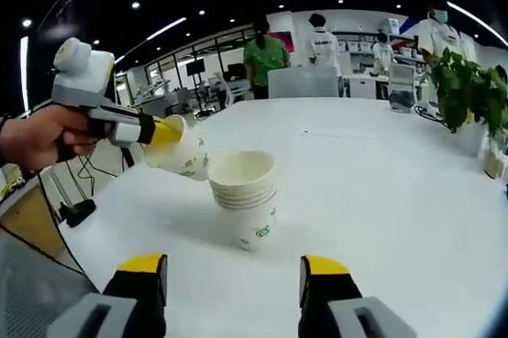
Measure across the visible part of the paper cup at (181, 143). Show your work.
Actual size ≈ 6.4 cm
Edge pixels: (172, 173), (187, 125)
Apparent size = √((187 − 172)² + (173 − 125)²) = 50 px
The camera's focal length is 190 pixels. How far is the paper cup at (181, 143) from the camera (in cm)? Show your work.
Distance = focal length × actual size / apparent size = 190 × 6.4 / 50 = 24.3 cm
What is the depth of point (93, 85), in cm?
15.5
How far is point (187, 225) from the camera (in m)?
0.298
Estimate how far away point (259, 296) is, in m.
0.171
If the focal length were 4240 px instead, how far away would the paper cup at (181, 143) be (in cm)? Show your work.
Distance = focal length × actual size / apparent size = 4240 × 6.4 / 50 = 542.7 cm
